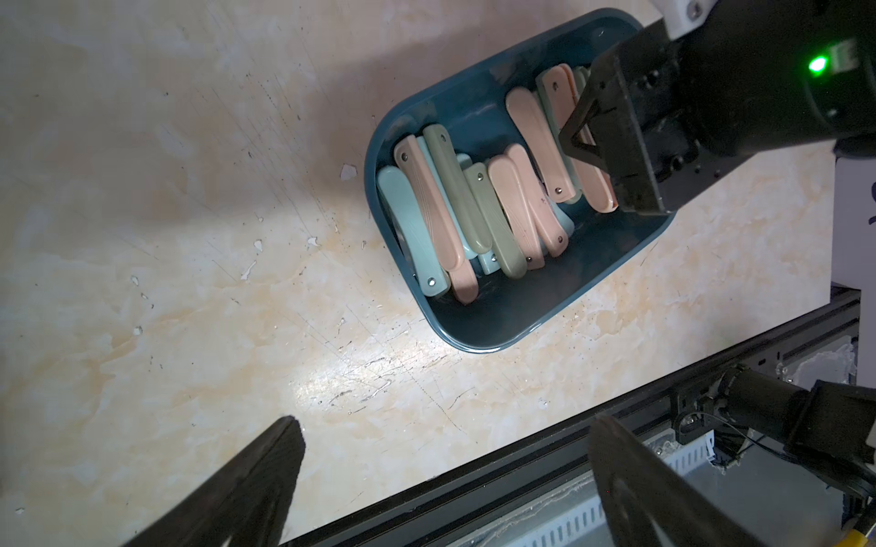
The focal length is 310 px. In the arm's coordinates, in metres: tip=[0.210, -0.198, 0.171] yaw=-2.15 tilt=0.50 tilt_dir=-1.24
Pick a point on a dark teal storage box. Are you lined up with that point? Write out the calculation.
Dark teal storage box: pixel (534, 301)
Where the gripper would land: (376, 316)
Offset right in the picture: about 0.113 m
Offset up in the picture: about 0.013 m
Picture right, in the arm's axes = (cos(yaw), sin(yaw)) = (cos(-2.15), sin(-2.15)) = (-0.547, -0.837)
Picture up, in the arm's axes = (-sin(yaw), cos(yaw)) = (0.837, -0.547)
Move = offset right * picture right + offset up * picture up = 0.113 * (-0.547, -0.837) + 0.013 * (0.837, -0.547) = (-0.051, -0.102) m
Target = tip + move = (0.210, -0.198) + (-0.051, -0.102) = (0.159, -0.300) m
Distance to move = sqrt((-0.051)^2 + (-0.102)^2) = 0.114 m
Lined up (within 0.02 m)? 0.114 >= 0.02, so no
